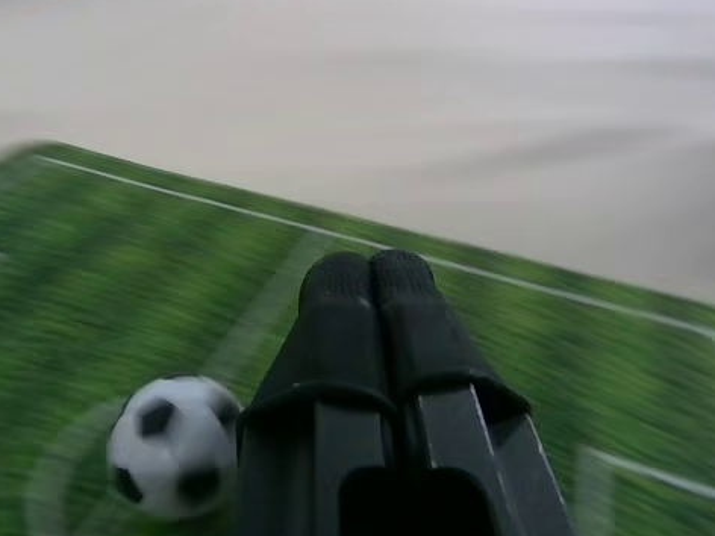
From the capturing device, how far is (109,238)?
17.3cm

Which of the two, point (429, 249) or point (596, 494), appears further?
point (429, 249)

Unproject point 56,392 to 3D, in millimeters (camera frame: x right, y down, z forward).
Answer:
(-64, 27, 125)

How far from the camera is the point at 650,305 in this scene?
0.528 feet

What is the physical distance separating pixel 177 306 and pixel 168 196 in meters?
0.059

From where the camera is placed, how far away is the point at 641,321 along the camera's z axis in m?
0.155

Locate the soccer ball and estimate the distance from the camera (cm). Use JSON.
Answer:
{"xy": [173, 445], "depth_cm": 9.7}

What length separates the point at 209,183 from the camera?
8.03 inches

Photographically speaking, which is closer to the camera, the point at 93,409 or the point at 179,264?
the point at 93,409

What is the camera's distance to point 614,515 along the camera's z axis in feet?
0.361

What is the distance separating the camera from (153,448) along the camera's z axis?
97 mm

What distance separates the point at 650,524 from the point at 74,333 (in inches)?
5.00

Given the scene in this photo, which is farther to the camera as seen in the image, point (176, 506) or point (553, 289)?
point (553, 289)

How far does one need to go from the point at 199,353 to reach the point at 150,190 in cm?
8.3

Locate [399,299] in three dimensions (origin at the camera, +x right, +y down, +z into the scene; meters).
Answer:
(0.006, 0.004, 0.083)

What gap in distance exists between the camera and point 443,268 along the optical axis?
0.169 meters

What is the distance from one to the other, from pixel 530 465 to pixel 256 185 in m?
0.160

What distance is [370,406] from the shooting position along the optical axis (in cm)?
6.5
